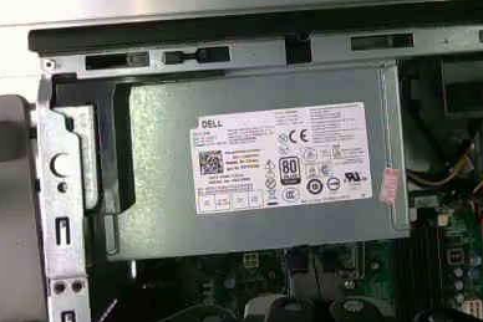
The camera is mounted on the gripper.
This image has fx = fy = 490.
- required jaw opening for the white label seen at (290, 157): 4.2 cm
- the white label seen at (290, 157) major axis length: 7.7 cm
